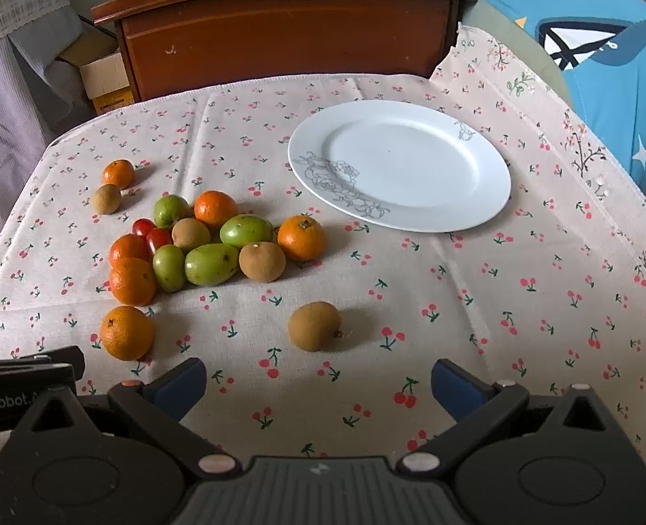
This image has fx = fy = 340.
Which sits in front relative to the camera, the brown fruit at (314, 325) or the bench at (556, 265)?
brown fruit
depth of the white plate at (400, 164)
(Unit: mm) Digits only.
304
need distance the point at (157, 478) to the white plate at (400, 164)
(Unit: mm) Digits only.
303
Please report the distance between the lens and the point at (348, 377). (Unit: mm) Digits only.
185
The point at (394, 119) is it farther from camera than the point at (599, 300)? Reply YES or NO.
YES
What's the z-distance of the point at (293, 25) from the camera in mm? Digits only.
367
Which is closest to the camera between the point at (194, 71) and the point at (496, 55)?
point at (496, 55)
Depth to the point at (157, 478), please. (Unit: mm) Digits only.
46
